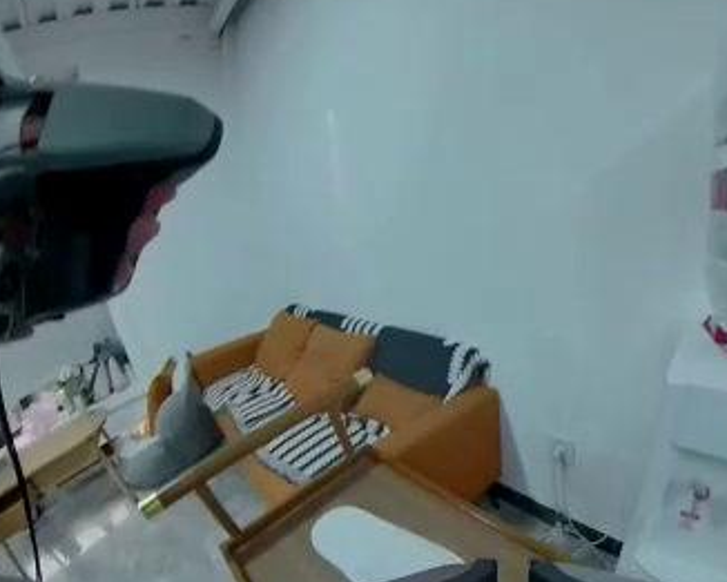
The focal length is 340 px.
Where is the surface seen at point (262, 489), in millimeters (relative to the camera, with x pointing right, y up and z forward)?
(-378, -615, 1046)

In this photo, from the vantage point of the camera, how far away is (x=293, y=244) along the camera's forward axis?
2.04m

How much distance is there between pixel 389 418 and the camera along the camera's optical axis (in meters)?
1.10

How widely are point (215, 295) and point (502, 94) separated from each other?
7.853 feet

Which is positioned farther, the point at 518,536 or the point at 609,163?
the point at 609,163

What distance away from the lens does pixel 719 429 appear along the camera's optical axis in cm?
23.4

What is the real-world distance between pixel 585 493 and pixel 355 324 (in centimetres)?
115.2

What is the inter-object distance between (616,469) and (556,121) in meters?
0.90

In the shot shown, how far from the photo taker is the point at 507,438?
0.97m

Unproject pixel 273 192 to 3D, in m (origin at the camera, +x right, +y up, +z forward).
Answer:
(-0.532, 0.570, 2.150)

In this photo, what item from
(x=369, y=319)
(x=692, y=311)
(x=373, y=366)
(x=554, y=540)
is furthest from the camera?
(x=369, y=319)

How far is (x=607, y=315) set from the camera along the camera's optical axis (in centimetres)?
62.4

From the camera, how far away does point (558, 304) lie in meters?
0.74

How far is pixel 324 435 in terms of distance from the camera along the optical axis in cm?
116.3

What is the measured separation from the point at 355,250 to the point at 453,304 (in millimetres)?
573

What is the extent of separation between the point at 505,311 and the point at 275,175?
5.350ft

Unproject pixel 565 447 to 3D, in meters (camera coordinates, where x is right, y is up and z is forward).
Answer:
(0.553, -0.430, 0.761)

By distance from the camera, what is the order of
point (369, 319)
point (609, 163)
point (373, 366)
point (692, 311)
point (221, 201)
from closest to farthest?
point (692, 311), point (609, 163), point (373, 366), point (369, 319), point (221, 201)

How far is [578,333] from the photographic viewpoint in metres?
0.69

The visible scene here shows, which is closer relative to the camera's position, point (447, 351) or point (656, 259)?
point (656, 259)

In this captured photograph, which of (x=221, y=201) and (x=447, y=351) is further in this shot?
(x=221, y=201)

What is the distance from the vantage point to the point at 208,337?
257.0cm

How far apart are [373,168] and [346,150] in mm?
200
